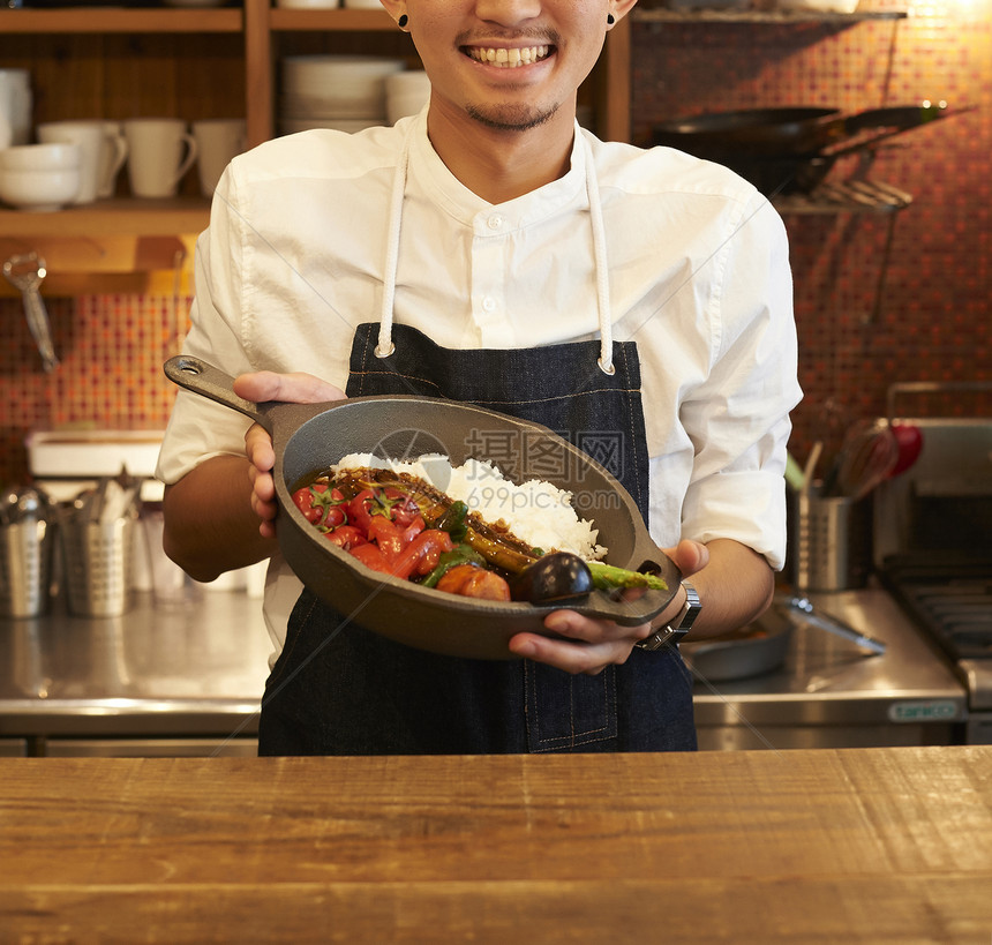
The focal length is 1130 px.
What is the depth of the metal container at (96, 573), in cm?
229.5
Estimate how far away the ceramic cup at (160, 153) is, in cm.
218.2
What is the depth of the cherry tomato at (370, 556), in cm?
92.0
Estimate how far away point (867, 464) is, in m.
2.430
